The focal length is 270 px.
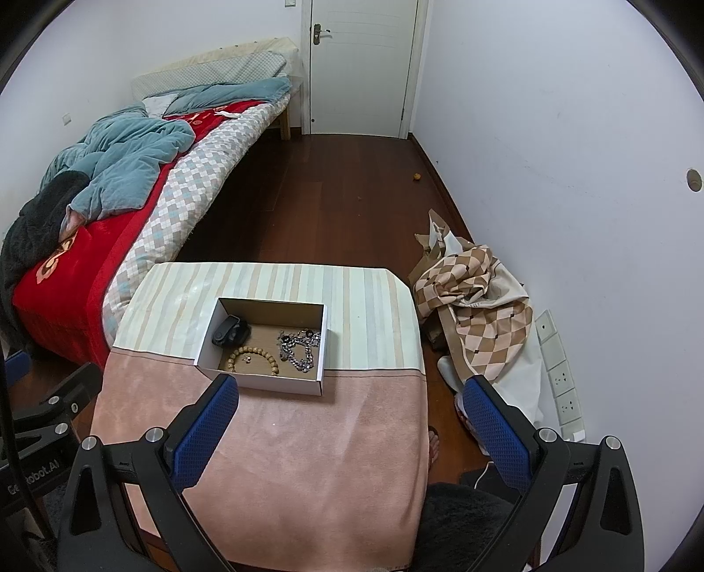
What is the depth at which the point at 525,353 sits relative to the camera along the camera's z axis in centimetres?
71.1

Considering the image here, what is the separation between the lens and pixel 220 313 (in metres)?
0.40

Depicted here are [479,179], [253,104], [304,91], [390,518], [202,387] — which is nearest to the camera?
[390,518]

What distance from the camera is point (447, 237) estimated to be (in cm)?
94.4

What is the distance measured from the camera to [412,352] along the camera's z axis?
0.44 m

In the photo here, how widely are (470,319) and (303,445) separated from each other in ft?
2.19

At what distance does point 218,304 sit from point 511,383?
78.1 cm

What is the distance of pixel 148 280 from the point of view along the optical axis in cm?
49.0

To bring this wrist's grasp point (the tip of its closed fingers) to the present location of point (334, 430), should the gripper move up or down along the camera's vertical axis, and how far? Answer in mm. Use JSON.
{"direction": "down", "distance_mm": 153}

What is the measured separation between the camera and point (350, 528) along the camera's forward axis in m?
0.27

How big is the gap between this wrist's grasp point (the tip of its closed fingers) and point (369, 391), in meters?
0.29

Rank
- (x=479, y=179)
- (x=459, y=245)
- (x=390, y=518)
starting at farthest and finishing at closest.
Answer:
(x=479, y=179)
(x=459, y=245)
(x=390, y=518)

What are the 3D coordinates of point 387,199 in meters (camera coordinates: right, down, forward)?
(0.215, -0.573, 1.475)

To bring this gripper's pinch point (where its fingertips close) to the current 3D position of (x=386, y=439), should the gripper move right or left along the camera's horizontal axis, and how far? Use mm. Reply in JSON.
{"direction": "right", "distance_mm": 52}

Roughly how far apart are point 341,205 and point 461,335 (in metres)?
0.98

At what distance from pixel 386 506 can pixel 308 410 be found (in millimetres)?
184

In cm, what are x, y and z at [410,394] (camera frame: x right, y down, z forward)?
(9.3, 14.8, 39.5)

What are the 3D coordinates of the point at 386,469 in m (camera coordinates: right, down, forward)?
(0.051, 0.240, 0.325)

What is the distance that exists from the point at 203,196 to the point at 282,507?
0.82m

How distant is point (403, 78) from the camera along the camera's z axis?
1620 millimetres

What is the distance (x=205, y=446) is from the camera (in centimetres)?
7.3

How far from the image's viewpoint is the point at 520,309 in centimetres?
69.2

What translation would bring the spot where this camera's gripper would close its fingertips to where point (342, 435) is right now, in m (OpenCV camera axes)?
(-0.012, 0.158, 0.224)

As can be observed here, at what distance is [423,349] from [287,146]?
1.85 metres

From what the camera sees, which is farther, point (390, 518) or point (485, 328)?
point (485, 328)

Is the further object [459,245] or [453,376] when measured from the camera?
[459,245]

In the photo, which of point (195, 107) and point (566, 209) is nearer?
point (566, 209)
